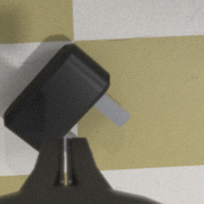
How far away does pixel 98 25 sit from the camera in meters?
0.198

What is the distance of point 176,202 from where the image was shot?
0.230 metres

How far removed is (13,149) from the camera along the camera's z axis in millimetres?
214

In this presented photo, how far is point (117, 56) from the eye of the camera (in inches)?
8.01

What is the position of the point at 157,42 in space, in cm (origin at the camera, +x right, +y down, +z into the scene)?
(2.2, -2.3, 20.3)

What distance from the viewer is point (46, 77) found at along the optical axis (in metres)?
0.189

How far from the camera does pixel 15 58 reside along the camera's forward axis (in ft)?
0.656

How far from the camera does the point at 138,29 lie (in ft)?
0.658

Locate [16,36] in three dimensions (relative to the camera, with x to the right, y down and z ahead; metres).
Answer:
(-0.033, -0.025, 0.197)

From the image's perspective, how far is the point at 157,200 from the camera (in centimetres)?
22.8
